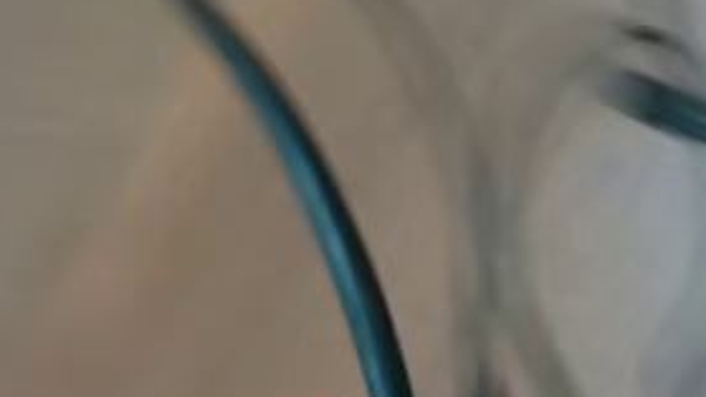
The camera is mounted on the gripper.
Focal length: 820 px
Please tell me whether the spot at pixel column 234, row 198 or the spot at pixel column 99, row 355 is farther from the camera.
the spot at pixel column 99, row 355
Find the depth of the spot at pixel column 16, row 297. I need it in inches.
around 24.0 inches
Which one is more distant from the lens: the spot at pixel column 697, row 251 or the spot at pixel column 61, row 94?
the spot at pixel column 61, row 94
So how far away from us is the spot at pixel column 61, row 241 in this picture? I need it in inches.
around 23.2 inches
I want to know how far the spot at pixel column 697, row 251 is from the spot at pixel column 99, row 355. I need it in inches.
around 15.6 inches
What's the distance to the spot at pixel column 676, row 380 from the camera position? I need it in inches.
around 11.8 inches
